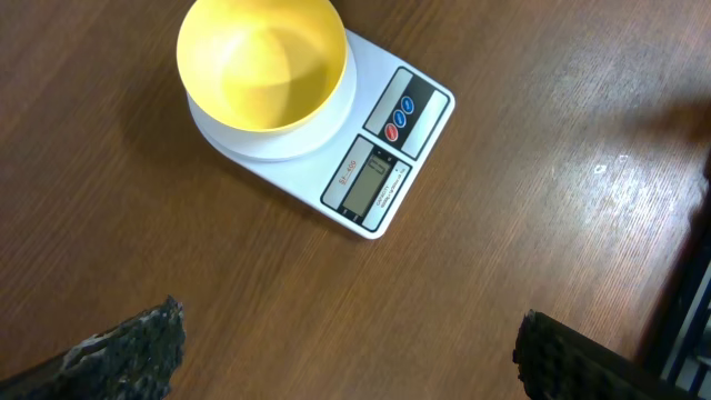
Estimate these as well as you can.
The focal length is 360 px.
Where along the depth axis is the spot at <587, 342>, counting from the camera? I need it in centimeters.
7.5 cm.
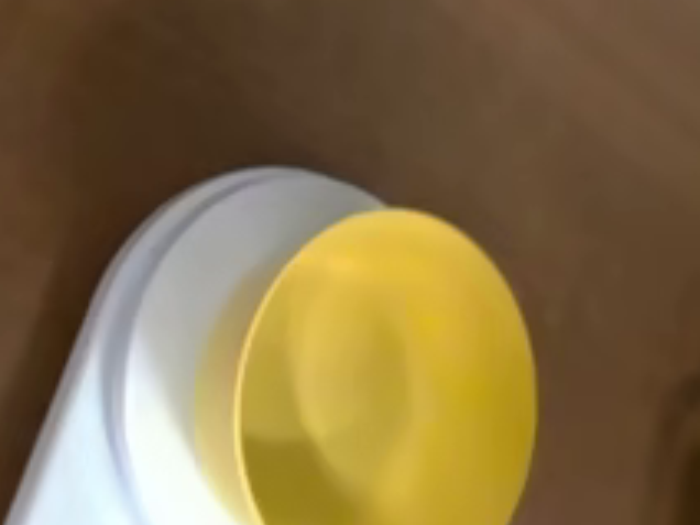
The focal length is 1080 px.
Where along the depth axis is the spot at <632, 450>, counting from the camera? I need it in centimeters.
53.9 cm.
